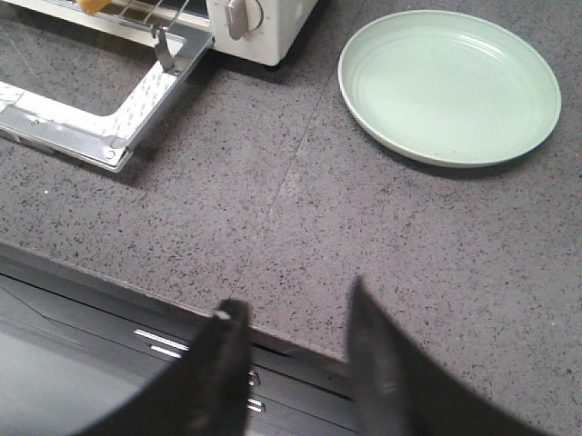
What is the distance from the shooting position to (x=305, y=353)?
30.9 centimetres

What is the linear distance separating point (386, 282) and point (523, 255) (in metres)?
0.110

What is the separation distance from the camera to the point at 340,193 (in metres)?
0.371

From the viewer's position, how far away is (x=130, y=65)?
44.6 cm

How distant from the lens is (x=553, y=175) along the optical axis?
1.265 feet

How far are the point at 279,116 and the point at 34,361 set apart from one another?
1.008m

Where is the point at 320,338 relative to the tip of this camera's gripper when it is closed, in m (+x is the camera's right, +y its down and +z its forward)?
(0.019, 0.058, 0.191)

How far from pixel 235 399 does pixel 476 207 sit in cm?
32.1

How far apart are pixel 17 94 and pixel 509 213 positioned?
417 millimetres

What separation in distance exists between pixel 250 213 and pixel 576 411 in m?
0.258

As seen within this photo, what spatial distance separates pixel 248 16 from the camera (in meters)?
0.373

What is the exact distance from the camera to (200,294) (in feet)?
1.055

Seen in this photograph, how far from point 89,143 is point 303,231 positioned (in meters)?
0.179

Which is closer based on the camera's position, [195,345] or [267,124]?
[195,345]

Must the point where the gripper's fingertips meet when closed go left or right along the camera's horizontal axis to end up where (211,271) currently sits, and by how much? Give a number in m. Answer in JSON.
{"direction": "left", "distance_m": 0.060}

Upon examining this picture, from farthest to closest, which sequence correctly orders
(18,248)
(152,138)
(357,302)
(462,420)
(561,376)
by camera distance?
1. (152,138)
2. (18,248)
3. (561,376)
4. (357,302)
5. (462,420)

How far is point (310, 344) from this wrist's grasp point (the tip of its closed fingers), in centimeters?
19.8

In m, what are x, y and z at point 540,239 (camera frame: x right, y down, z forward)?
(0.197, 0.025, 0.352)

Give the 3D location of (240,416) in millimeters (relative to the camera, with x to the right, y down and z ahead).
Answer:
(-10, 45, 98)

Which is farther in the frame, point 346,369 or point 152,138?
point 152,138

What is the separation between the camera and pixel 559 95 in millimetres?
396

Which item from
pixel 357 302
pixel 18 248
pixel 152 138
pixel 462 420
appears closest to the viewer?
pixel 462 420

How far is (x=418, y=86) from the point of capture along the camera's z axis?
43.4cm

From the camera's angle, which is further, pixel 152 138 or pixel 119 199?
pixel 152 138

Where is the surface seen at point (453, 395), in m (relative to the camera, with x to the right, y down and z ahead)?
(0.026, 0.029, 0.070)

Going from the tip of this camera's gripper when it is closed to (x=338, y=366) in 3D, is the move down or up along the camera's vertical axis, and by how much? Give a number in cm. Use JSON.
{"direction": "down", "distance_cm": 7.7}

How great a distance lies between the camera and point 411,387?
0.238 feet
